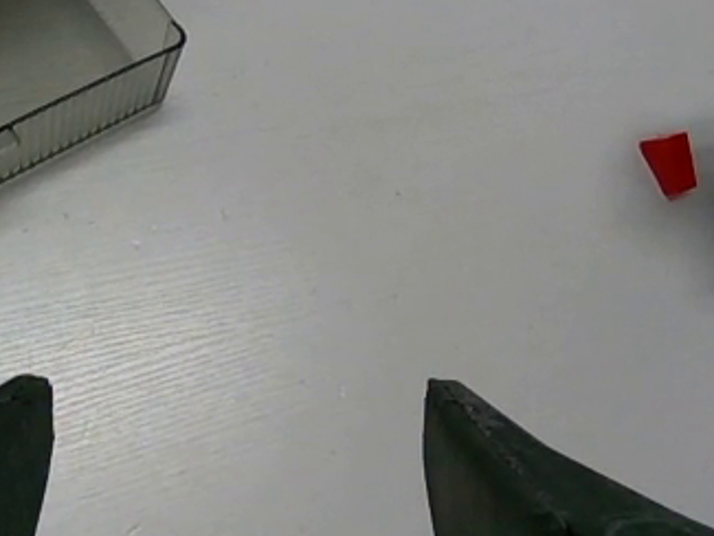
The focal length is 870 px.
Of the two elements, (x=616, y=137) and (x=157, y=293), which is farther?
(x=616, y=137)

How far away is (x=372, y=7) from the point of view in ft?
1.548

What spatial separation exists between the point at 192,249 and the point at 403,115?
5.42 inches

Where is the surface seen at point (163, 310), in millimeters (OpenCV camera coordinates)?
(-86, 19, 376)

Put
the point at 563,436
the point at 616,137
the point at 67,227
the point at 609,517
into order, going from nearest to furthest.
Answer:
the point at 609,517 → the point at 67,227 → the point at 563,436 → the point at 616,137

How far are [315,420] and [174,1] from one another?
22.0 cm

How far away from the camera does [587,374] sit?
44.3 cm

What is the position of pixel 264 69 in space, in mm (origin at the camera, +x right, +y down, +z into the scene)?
(-47, -100, 436)

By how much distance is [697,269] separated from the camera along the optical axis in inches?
19.33

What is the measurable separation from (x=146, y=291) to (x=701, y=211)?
0.316 metres

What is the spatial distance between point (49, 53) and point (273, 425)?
20.2 centimetres

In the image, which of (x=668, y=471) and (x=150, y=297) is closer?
(x=150, y=297)

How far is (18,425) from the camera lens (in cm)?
12.6

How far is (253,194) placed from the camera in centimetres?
41.0

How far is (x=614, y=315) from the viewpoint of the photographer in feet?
1.513

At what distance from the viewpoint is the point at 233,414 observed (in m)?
0.372

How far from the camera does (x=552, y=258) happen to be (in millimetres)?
459

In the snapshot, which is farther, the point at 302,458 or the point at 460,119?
the point at 460,119

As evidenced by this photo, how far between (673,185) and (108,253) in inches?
12.26

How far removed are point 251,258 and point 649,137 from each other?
250 mm

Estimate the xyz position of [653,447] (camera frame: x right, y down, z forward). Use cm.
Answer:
(14.7, 9.0, 44.3)

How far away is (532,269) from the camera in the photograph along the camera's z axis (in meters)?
0.453

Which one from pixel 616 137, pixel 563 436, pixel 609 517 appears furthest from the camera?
pixel 616 137
